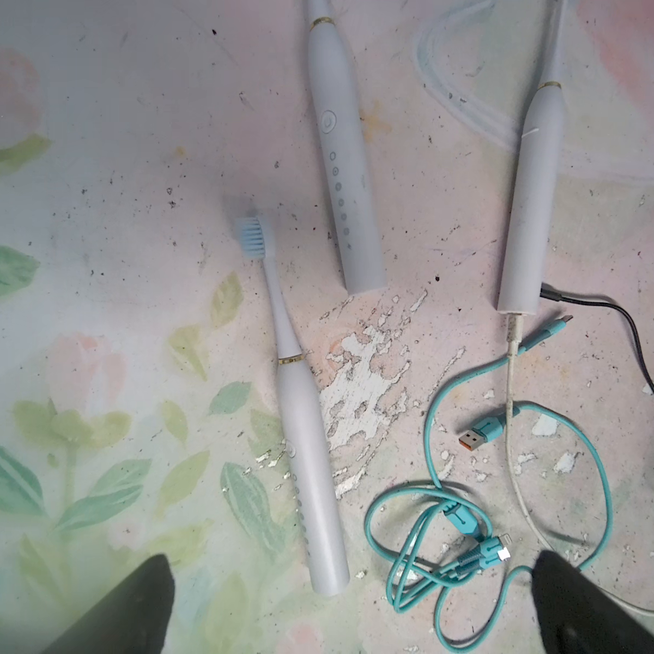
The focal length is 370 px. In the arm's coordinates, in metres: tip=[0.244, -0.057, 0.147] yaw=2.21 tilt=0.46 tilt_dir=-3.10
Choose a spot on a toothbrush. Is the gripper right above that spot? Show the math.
Toothbrush: at (296, 385)
Where the gripper would land: (296, 426)
Gap right in the image ≈ 0.000 m
Gap up in the image ≈ 0.021 m
Image right, in the arm's axes = (cos(yaw), sin(yaw)) = (cos(2.21), sin(2.21)) = (-0.597, 0.803)
Image up, in the arm's axes = (-sin(yaw), cos(yaw)) = (-0.803, -0.597)
Move = gap right × image right + gap up × image up = 0.000 × (-0.597, 0.803) + 0.021 × (-0.803, -0.597) = (-0.017, -0.013) m
Goal = tip + move = (0.244, -0.057) + (-0.017, -0.013) = (0.227, -0.070) m
Distance to move = √((-0.017)² + (-0.013)²) = 0.021 m
Lined up (within 0.02 m)? 0.021 ≥ 0.02, so no
